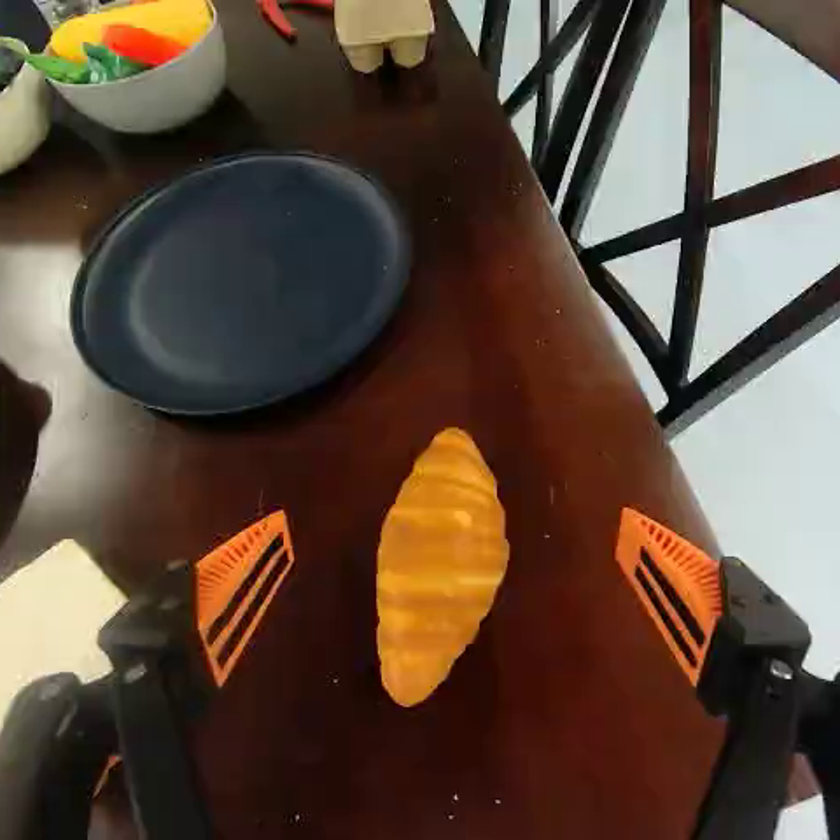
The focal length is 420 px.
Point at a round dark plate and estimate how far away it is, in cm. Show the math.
Pixel: (249, 275)
Opposite edges: (85, 359), (394, 210)
Apparent size = √((394 − 85)² + (359 − 210)²) = 343 px
Actual size ≈ 25.0 cm
Depth = focal length × actual size ÷ apparent size = 420 × 25.0 ÷ 343 = 30.6 cm
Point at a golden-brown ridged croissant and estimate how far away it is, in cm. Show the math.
Pixel: (443, 543)
Opposite edges: (386, 691), (480, 455)
Apparent size = √((480 − 386)² + (691 − 455)²) = 254 px
Actual size ≈ 12.5 cm
Depth = focal length × actual size ÷ apparent size = 420 × 12.5 ÷ 254 = 20.7 cm
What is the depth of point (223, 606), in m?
0.13
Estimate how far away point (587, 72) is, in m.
0.47
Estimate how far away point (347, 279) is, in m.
0.32
